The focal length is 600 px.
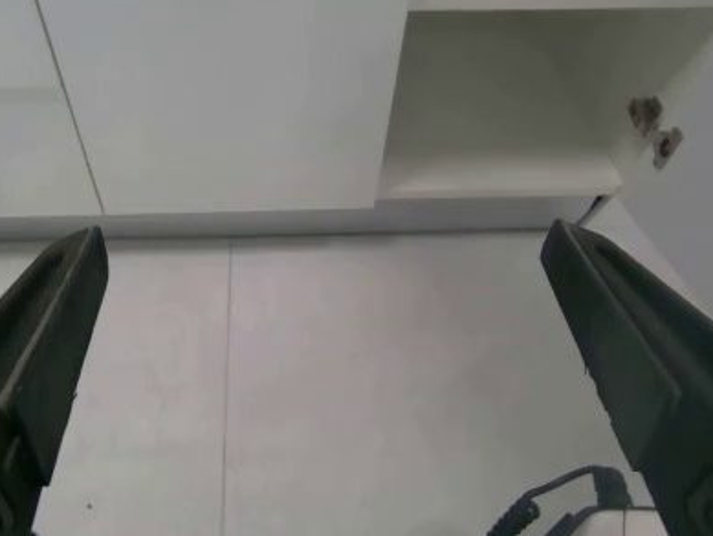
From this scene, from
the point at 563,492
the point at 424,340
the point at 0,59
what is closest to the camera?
the point at 0,59

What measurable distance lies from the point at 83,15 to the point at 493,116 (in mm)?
668

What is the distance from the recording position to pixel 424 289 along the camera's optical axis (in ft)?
3.102

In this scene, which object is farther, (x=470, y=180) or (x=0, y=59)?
(x=470, y=180)

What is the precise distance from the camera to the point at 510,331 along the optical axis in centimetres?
91.8

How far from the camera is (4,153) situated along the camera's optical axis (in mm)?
711

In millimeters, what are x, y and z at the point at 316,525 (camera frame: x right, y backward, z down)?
(-49, -695, 303)

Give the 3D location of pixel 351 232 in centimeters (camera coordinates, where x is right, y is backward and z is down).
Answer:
(-1.3, -99.7, -5.8)

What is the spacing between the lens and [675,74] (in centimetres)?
81.4

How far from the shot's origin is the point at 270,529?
2.248ft

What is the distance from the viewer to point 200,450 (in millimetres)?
733

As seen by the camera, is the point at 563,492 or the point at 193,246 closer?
the point at 563,492

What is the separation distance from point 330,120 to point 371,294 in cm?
28.8

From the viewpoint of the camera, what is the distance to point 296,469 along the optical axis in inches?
28.92

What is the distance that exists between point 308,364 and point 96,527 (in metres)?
0.337

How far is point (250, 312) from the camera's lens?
2.861 ft

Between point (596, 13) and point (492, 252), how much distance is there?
0.394 metres

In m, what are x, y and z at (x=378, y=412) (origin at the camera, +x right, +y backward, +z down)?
(0.026, -0.800, 0.192)

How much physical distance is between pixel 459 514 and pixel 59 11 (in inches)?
28.47

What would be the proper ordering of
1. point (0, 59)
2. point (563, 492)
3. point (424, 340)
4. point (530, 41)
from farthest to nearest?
point (530, 41)
point (424, 340)
point (563, 492)
point (0, 59)

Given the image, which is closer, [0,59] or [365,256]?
[0,59]

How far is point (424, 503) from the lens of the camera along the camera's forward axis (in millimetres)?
729

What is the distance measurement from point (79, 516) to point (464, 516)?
457mm
